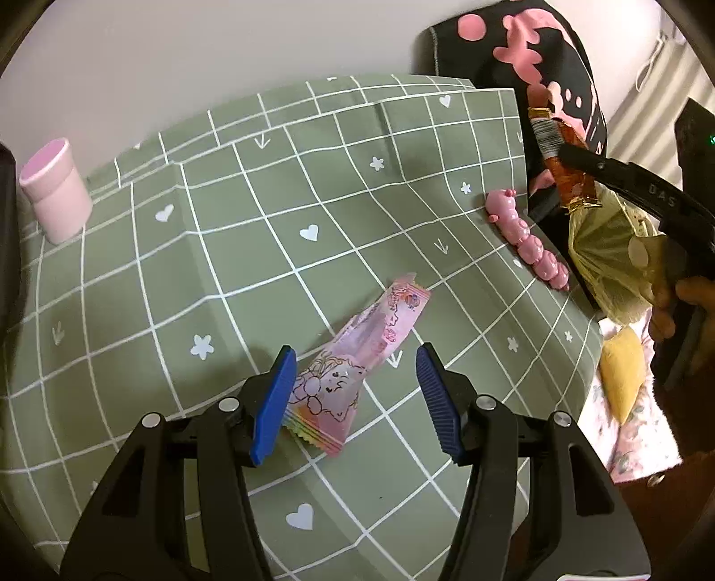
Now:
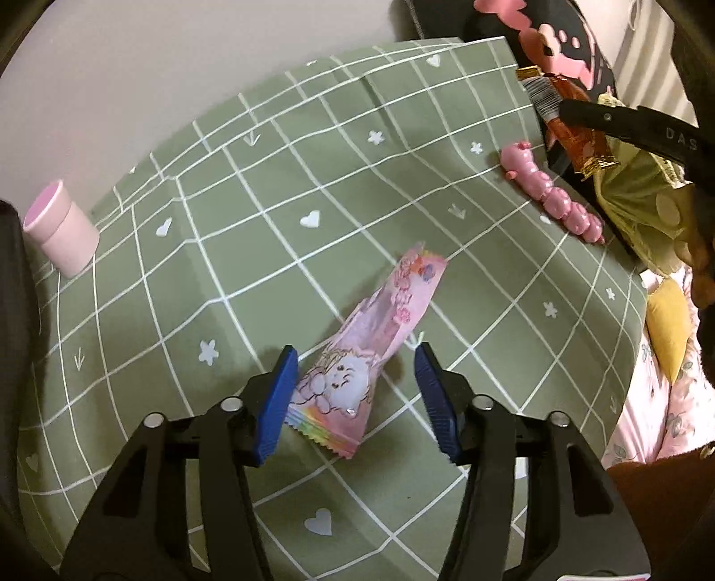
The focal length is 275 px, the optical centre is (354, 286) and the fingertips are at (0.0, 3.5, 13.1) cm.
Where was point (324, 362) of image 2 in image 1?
[319, 367]
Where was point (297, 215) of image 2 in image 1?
[297, 226]
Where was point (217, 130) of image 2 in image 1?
[230, 125]
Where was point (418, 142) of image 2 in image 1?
[414, 175]
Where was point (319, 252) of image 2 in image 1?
[315, 265]
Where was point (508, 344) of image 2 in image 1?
[474, 371]
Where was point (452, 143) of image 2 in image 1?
[445, 180]
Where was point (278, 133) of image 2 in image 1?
[288, 141]
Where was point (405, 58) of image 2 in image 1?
[419, 93]
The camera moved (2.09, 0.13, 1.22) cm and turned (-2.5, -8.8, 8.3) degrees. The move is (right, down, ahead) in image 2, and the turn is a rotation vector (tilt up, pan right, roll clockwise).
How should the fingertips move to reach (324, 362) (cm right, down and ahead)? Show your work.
Same point in image 1: (319, 367)
Lens distortion: small
Corrected for the turn = (319, 367) rotated by (2.5, 8.8, -8.3) degrees = (372, 355)
Disparity in x = 372 - 324 = 48 px
Pixels from centre = 372 - 354 = 18 px
Depth = (focal length * move right - pixels from centre * move ahead) / disparity = (275 * 2.09 - 18 * 1.22) / 48 = (574.75 - 21.96) / 48 = 552.79 / 48 = 11.5 cm
Right of the camera = (x - centre x) * depth / focal length = (324 - 354) * 11.5 / 275 = -1.3 cm
Down from the camera = (y - centre y) * depth / focal length = (362 - 286) * 11.5 / 275 = 3.2 cm
Offset = (right, down, depth) - fingertips = (-1.3, 3.2, 11.5) - (0.0, 3.5, 13.1) = (-1.3, -0.3, -1.6) cm
Would the fingertips close on that exact spot? yes
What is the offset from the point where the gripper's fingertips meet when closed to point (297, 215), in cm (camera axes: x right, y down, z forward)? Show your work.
Same point in image 1: (297, 226)
Lens distortion: small
Corrected for the turn = (297, 226) rotated by (2.5, 8.8, -8.3) degrees = (331, 221)
Disparity in x = 331 - 297 = 34 px
Pixels from centre = 331 - 354 = -23 px
Depth = (focal length * move right - pixels from centre * move ahead) / disparity = (275 * 2.09 - (-23) * 1.22) / 34 = (574.75 - (-28.06)) / 34 = 602.81 / 34 = 17.7 cm
Right of the camera: about -3.8 cm
Down from the camera: about -4.7 cm
Offset = (right, down, depth) - fingertips = (-3.8, -4.7, 17.7) - (0.0, 3.5, 13.1) = (-3.8, -8.2, 4.6) cm
Would the fingertips close on that exact spot? no
